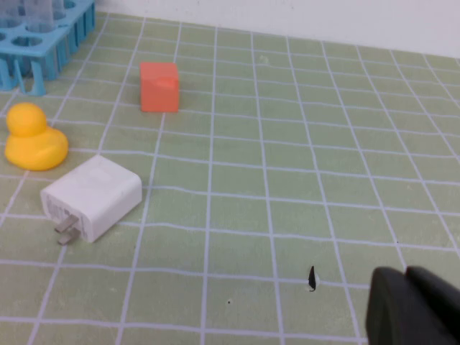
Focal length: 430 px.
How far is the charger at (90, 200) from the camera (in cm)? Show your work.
Actual size: about 6.6 cm
Endpoints: (55, 223), (133, 173)
Size in pixels = sqrt((133 - 55)^2 + (223 - 173)^2) = 93 px
Distance from the camera = focal length * actual size / size in pixels = 430 * 6.6 / 93 = 30.5 cm
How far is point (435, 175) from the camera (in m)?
0.419
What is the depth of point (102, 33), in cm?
56.4
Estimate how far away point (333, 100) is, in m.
0.502
